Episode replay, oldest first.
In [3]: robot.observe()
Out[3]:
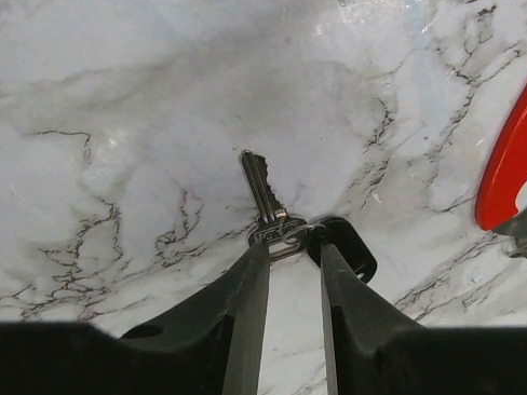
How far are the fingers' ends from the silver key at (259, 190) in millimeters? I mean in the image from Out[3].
27
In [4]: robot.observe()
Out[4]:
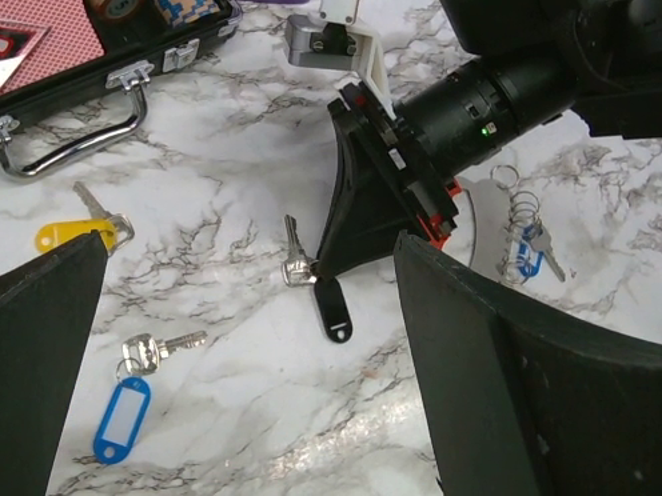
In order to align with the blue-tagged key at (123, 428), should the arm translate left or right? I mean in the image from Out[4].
left
